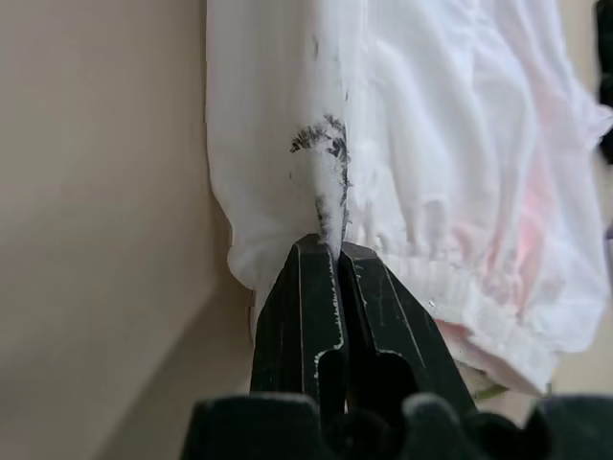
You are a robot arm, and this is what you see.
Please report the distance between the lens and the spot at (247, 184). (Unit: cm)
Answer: 9.7 centimeters
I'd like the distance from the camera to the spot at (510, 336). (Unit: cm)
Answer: 16.2 centimeters
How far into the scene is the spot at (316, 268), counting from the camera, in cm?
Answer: 7.1 centimeters
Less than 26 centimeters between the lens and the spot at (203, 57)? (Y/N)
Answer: Y
